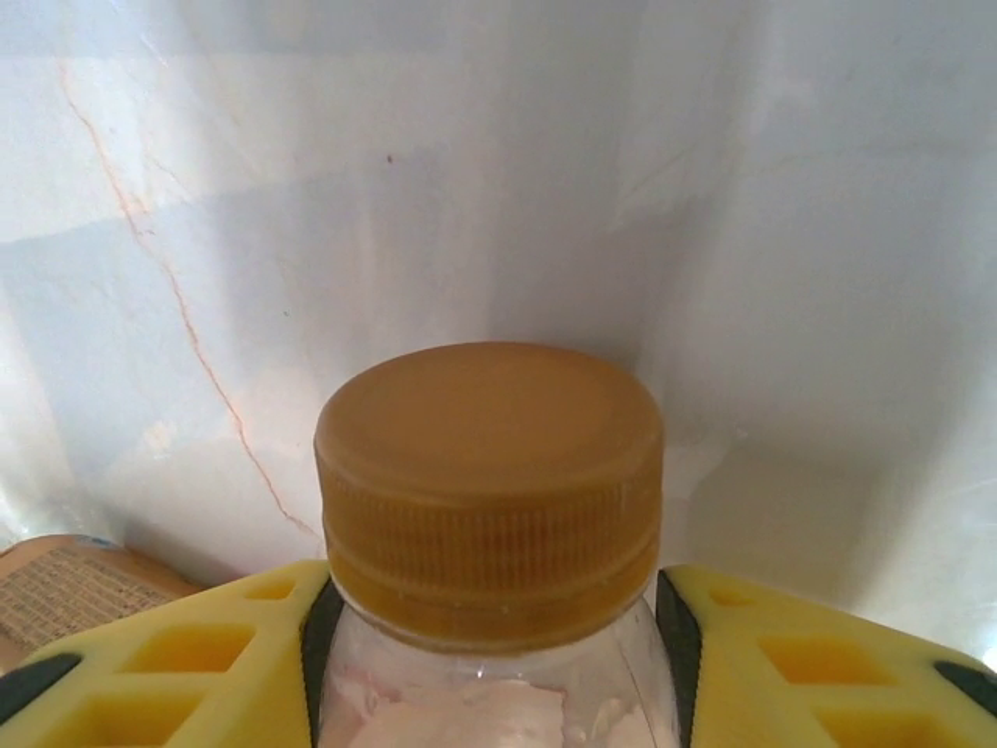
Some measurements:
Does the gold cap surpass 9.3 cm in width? No.
